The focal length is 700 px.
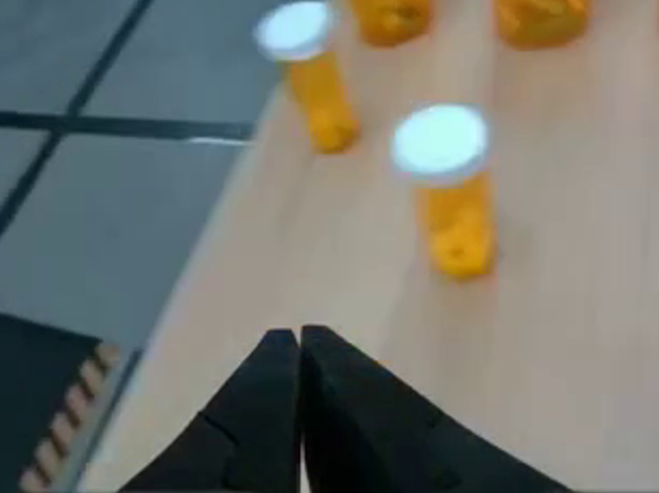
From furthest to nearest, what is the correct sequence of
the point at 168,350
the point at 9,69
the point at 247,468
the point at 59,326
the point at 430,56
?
the point at 9,69, the point at 59,326, the point at 430,56, the point at 168,350, the point at 247,468

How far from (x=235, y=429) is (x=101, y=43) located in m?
2.415

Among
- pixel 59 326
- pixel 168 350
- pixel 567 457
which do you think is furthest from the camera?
pixel 59 326

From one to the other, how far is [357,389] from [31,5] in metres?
2.904

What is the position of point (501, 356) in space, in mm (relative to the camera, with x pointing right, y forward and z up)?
(53, 231, -35)

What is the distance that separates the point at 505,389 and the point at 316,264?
0.274 feet

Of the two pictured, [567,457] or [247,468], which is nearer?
[247,468]

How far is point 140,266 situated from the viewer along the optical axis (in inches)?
63.66

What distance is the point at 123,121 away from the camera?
1.970 meters

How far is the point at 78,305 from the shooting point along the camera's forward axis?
1598mm

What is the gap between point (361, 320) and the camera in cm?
25.1

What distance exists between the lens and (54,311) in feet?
5.268

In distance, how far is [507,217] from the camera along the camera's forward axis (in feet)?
0.858

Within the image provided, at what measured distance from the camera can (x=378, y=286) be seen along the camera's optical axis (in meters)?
0.257

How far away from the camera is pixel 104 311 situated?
5.135ft

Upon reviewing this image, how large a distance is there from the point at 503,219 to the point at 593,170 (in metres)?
0.037

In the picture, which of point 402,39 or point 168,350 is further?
point 402,39

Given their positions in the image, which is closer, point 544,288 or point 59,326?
point 544,288

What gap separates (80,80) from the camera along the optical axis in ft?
7.086

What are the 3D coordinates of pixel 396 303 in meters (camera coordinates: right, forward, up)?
(0.022, 0.252, -0.020)

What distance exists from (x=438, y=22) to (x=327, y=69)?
0.293ft

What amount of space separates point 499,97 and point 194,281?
0.480 feet

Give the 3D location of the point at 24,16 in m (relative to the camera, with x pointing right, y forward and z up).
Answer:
(-1.169, 2.515, 0.887)
